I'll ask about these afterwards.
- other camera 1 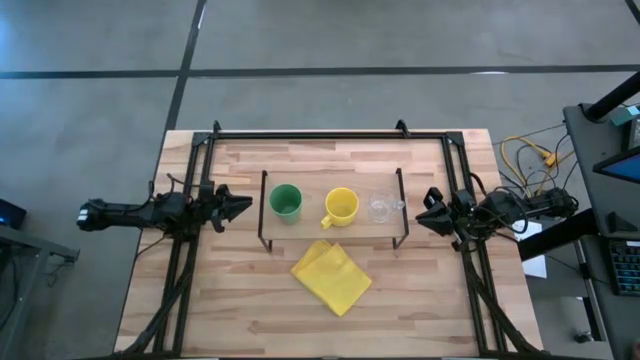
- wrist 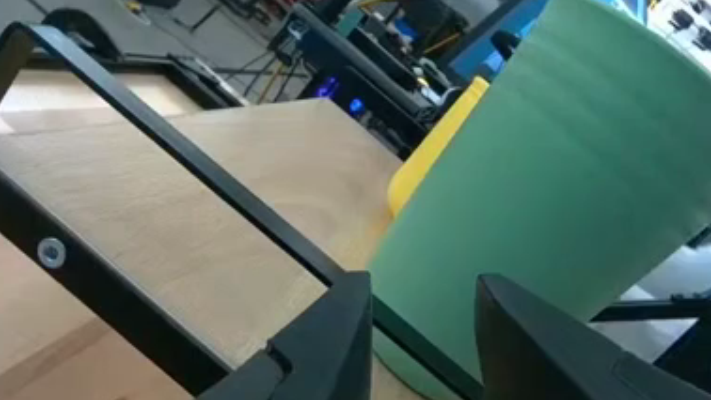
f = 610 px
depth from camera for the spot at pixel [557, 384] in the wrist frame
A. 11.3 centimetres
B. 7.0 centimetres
B
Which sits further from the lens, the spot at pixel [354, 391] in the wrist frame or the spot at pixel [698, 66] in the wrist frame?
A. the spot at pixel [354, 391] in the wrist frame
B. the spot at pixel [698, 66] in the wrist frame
B
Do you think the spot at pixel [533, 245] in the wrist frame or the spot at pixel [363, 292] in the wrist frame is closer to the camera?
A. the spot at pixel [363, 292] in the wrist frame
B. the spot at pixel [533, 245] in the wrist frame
A
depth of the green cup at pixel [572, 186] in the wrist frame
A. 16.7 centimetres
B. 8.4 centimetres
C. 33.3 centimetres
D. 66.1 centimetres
A
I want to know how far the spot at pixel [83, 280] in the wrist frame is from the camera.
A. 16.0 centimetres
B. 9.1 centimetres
A
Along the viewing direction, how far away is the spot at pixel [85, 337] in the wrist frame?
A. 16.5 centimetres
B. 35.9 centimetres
B
